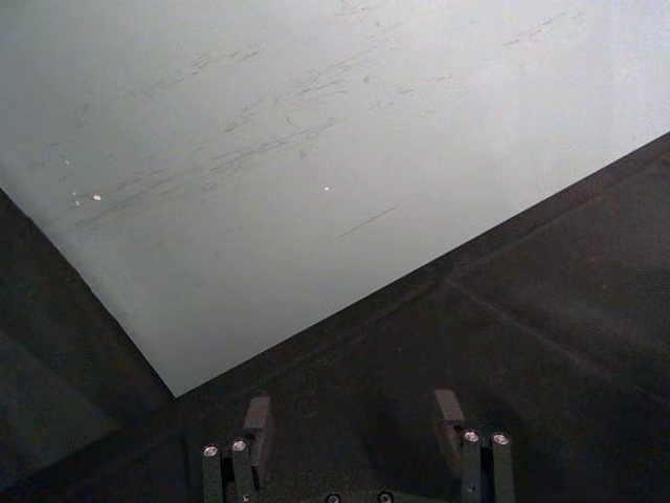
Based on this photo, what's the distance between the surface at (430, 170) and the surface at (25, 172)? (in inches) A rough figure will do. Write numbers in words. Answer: twenty-five inches
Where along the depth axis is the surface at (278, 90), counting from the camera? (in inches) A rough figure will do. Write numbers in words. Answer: twenty-five inches
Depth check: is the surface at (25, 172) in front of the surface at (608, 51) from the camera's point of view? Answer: yes
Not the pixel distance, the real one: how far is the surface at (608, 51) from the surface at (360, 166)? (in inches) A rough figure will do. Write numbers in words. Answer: twenty-three inches
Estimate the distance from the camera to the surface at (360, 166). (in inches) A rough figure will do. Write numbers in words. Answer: twenty-nine inches
